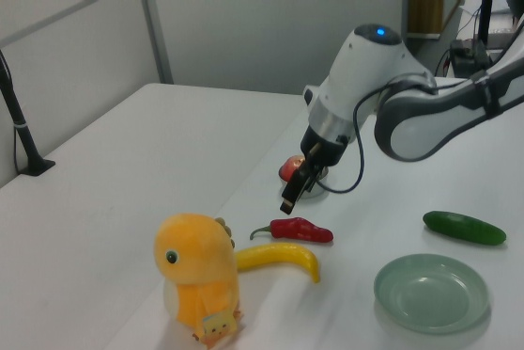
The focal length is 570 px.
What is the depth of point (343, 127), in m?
0.907
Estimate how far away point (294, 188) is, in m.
0.967
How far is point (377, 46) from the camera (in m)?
0.822
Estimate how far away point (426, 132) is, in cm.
80.5
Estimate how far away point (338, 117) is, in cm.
89.6
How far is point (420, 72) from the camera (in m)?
0.868
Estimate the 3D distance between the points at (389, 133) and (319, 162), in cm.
17.6
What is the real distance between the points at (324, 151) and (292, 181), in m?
0.072
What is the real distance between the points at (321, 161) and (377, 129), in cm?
15.2
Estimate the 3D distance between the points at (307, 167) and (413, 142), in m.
0.222
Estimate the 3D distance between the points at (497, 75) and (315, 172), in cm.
34.4
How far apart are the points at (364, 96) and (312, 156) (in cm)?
14.4
